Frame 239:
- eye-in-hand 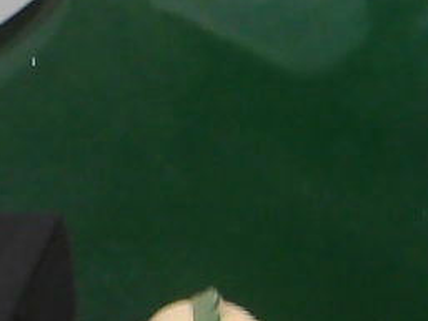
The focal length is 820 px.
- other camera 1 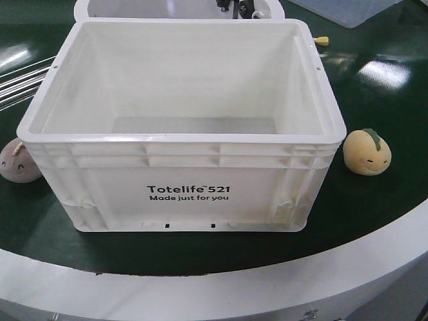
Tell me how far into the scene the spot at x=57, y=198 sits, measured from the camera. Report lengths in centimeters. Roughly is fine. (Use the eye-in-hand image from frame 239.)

52

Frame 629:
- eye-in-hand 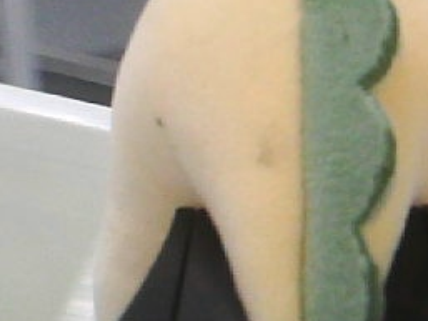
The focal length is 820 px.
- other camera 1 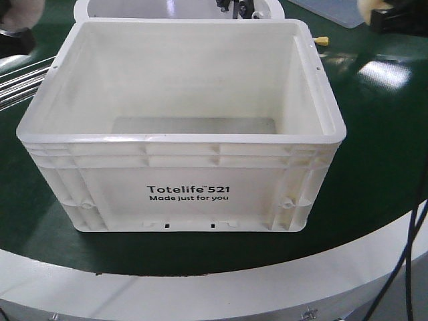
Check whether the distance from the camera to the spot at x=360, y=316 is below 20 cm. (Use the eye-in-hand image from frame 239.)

No.

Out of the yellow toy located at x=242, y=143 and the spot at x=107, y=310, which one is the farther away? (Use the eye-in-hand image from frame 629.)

spot at x=107, y=310

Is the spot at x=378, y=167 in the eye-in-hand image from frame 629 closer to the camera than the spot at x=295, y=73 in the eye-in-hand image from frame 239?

Yes.

